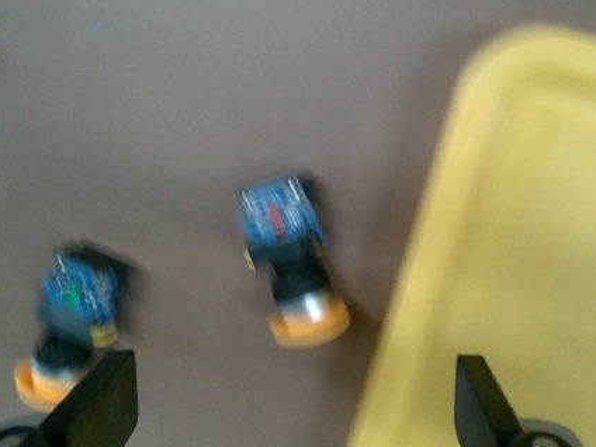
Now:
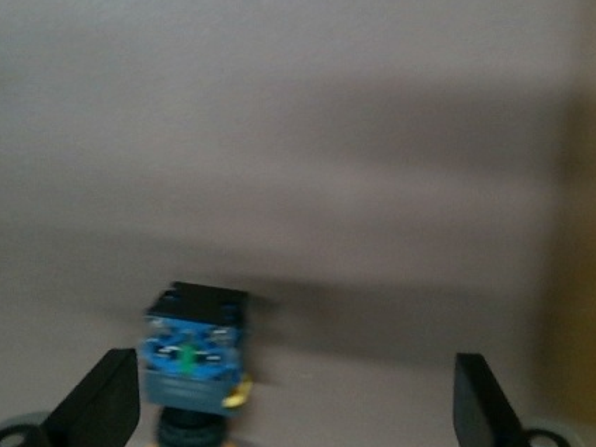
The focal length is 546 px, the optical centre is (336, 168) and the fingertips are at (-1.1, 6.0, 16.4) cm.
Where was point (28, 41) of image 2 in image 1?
[30, 41]
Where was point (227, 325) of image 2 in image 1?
[109, 276]
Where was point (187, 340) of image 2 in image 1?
[76, 281]
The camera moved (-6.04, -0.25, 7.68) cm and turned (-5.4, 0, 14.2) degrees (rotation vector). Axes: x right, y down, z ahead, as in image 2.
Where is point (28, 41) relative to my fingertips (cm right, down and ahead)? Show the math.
In image 1: (30, 41)
Lens distortion: small, but there's too little parallax to triangulate reliably
Depth ≈ 20.0 cm
Right of the camera = (x - centre x) · depth / focal length = (28 - 336) · 20.0 / 546 = -11.3 cm
Down from the camera = (y - centre y) · depth / focal length = (41 - 168) · 20.0 / 546 = -4.7 cm
Offset = (right, down, depth) - fingertips = (-11.3, -4.7, 20.0) - (-1.1, 6.0, 16.4) = (-10.2, -10.7, 3.6) cm
Would closing now pinch that exact spot? no
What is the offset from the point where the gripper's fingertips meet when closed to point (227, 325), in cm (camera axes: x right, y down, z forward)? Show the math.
In image 1: (109, 276)
Lens distortion: small
Without the rotation = (109, 276) rotated by (5.4, 0, -14.2) degrees = (140, 275)
Parallax in x = 140 - 227 = -87 px
Pixels from centre = 140 - 336 = -196 px
Depth = (focal length · move right - pixels from centre · move ahead) / parallax = (546 · (-6.04) - (-196) · 7.68) / (-87) = (-3297.84 - (-1505.28)) / (-87) = -1792.56 / (-87) = 20.6 cm
Right of the camera = (x - centre x) · depth / focal length = (227 - 336) · 20.6 / 546 = -4.1 cm
Down from the camera = (y - centre y) · depth / focal length = (325 - 168) · 20.6 / 546 = 5.9 cm
Offset = (right, down, depth) - fingertips = (-4.1, 5.9, 20.6) - (-1.1, 6.0, 16.4) = (-3.0, -0.1, 4.2) cm
Would closing now pinch that exact spot? no
